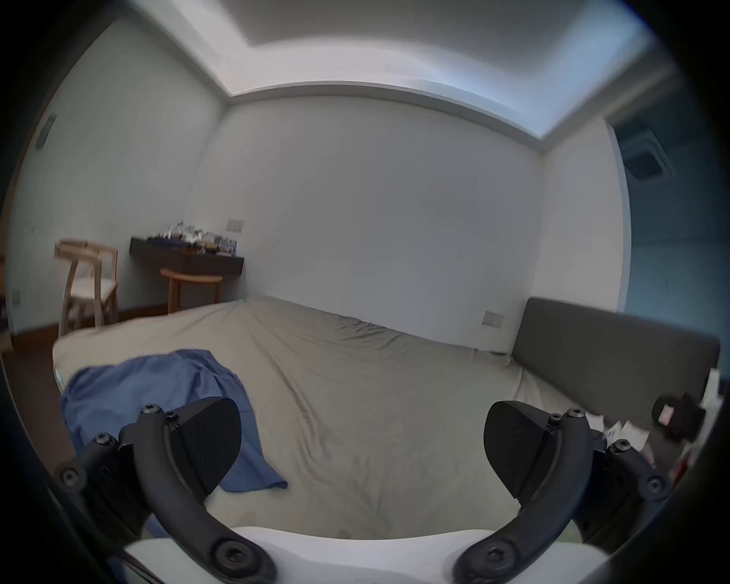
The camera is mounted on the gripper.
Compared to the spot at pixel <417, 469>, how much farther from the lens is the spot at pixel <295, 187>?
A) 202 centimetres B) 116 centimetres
B
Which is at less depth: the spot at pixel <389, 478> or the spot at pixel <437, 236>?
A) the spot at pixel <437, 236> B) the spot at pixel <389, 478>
B
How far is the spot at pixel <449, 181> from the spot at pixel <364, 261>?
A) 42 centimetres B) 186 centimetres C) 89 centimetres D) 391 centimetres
C
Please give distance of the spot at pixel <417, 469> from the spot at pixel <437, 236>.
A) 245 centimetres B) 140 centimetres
B
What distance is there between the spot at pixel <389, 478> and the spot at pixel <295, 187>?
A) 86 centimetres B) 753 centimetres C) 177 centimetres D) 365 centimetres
C
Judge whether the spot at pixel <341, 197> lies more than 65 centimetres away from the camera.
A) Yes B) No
A
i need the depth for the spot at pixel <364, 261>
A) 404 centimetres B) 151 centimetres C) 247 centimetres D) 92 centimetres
B
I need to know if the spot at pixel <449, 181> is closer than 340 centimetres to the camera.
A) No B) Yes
B
